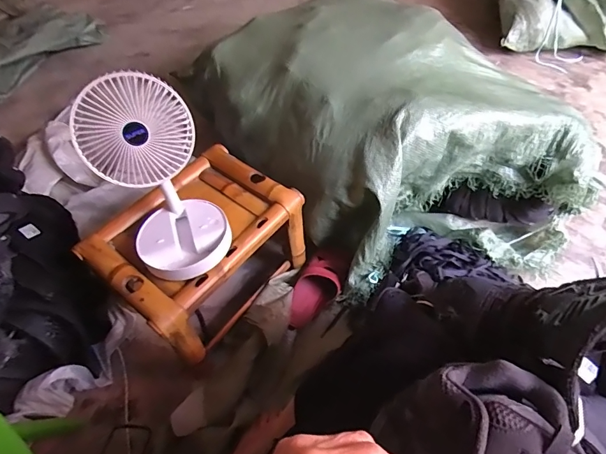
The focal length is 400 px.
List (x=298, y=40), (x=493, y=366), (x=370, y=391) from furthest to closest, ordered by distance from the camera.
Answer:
(x=298, y=40) > (x=370, y=391) > (x=493, y=366)

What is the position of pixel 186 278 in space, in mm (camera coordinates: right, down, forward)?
(-197, 87, 672)

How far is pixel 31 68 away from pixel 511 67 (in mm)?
1985

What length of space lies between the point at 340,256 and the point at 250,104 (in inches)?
16.88

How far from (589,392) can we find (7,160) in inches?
54.49

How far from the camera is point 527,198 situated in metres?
0.880

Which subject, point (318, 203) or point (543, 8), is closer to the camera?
point (318, 203)

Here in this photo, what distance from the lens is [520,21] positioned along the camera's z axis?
149.9 cm

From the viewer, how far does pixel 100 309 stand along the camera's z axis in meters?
0.841

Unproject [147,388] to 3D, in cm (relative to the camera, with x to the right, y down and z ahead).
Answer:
(-31.6, 32.8, 80.5)

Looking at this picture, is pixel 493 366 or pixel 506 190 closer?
pixel 493 366

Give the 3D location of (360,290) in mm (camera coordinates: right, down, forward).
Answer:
(125, 139, 871)

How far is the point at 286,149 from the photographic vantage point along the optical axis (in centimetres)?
90.4

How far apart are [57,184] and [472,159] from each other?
1.159 metres

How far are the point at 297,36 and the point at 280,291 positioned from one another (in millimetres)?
620

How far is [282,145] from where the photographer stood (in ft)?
3.007

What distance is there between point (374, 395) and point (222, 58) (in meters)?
0.971

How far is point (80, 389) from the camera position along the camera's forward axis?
79.1cm

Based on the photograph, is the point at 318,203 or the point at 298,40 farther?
the point at 298,40

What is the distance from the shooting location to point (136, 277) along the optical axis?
67.2 cm

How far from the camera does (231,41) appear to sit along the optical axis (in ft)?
3.610

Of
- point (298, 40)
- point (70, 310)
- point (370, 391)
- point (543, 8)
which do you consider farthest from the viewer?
point (543, 8)

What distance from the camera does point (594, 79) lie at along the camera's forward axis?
4.962 ft
